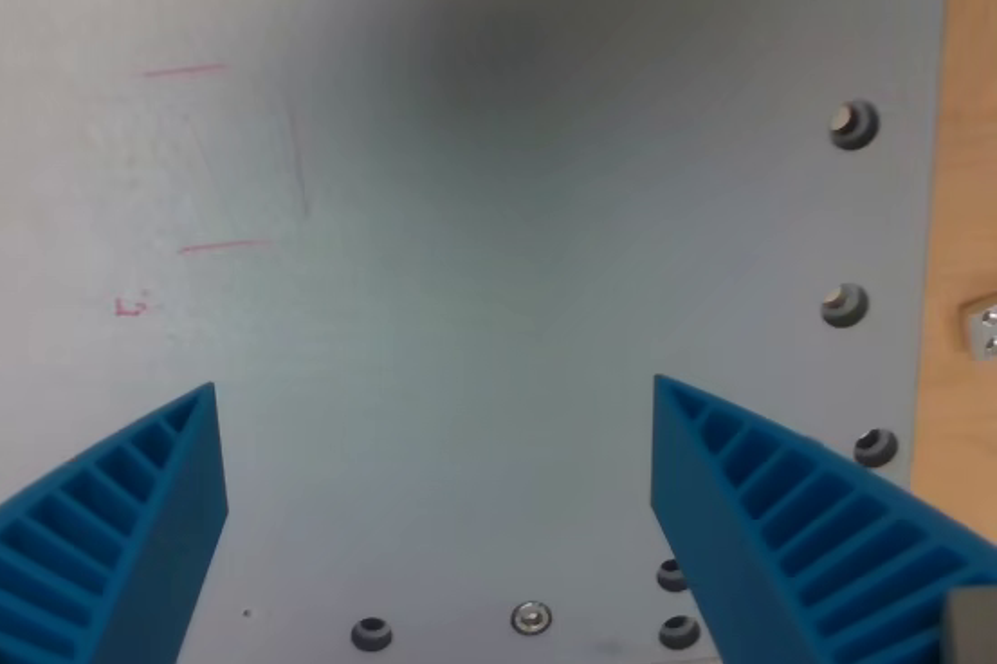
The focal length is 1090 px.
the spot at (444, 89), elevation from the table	0.0 inches.
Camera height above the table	15.7 inches.
